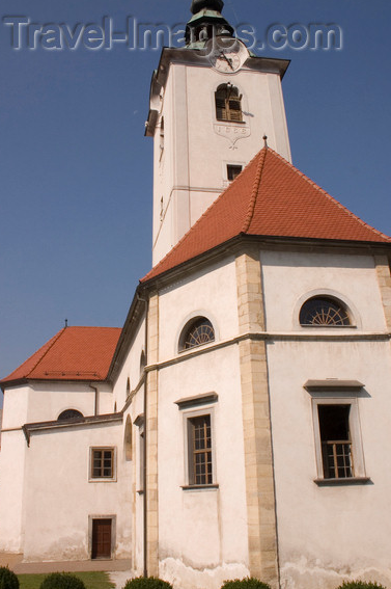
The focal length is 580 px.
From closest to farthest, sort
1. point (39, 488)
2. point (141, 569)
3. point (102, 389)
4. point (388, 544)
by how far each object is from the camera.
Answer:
1. point (388, 544)
2. point (141, 569)
3. point (39, 488)
4. point (102, 389)

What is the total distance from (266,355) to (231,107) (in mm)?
15230

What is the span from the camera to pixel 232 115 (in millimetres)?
25470

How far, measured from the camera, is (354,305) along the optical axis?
1498 centimetres

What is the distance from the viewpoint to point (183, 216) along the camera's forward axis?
22.9 metres

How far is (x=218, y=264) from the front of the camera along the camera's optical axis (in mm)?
15689

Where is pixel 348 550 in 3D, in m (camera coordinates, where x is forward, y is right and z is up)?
(12.90, 3.38, -5.63)

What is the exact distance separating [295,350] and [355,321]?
72.0 inches

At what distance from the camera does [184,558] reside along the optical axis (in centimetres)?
1430

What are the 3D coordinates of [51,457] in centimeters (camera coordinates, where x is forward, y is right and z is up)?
(2534, -631, -713)

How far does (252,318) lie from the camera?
14.3 metres

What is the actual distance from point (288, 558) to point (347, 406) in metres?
3.74

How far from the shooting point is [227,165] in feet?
79.2

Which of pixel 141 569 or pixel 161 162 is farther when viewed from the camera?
pixel 161 162

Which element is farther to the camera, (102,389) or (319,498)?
(102,389)

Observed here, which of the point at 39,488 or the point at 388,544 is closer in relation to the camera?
the point at 388,544

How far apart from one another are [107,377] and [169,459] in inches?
648

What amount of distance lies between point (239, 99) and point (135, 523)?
1800 cm

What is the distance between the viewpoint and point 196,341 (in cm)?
1601

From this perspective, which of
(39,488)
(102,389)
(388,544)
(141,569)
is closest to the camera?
(388,544)

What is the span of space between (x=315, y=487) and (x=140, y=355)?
8507 millimetres

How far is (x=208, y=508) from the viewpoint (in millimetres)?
13979

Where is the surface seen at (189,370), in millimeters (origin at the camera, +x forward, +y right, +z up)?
(15646, -169, -2038)
